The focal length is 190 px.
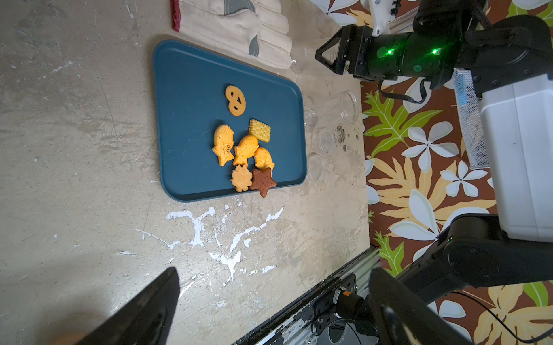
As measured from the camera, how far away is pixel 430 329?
60 mm

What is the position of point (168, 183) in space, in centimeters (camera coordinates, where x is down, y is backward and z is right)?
(1.8, -27.3, -15.1)

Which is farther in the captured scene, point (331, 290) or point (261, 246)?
point (331, 290)

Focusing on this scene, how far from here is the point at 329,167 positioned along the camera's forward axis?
54.6 centimetres

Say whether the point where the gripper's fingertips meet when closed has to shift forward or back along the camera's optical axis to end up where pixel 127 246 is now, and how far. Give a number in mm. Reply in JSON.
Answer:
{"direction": "forward", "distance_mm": 148}

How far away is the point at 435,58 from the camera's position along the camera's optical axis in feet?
0.816

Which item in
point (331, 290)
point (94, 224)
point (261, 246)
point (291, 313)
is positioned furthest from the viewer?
point (331, 290)

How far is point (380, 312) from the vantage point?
86mm

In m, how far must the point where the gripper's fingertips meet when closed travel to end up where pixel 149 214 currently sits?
0.236

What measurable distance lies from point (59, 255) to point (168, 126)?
0.179 metres

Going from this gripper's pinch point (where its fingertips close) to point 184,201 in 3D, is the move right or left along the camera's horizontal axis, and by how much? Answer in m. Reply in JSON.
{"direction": "left", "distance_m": 0.128}

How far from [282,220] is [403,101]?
593 mm

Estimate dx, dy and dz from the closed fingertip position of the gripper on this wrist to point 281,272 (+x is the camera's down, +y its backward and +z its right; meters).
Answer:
(0.154, -0.317, 0.013)

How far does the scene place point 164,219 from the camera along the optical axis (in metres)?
0.271

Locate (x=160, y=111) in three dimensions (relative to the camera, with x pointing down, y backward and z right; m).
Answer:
(-0.077, -0.270, -0.160)

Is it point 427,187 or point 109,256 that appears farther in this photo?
point 427,187

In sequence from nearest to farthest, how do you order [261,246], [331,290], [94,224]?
[94,224] → [261,246] → [331,290]

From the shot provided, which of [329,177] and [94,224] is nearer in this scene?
[94,224]

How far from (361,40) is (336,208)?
0.396 metres

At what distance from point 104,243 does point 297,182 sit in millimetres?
334

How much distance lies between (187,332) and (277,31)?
53.9 centimetres

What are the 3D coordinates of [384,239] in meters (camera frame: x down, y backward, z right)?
(0.242, -0.725, 0.412)

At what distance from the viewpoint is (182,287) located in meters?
0.284

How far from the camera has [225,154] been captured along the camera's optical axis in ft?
1.049

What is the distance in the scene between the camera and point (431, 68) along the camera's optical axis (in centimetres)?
25.6

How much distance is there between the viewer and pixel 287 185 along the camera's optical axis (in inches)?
16.23

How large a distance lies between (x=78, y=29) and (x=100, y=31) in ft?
0.065
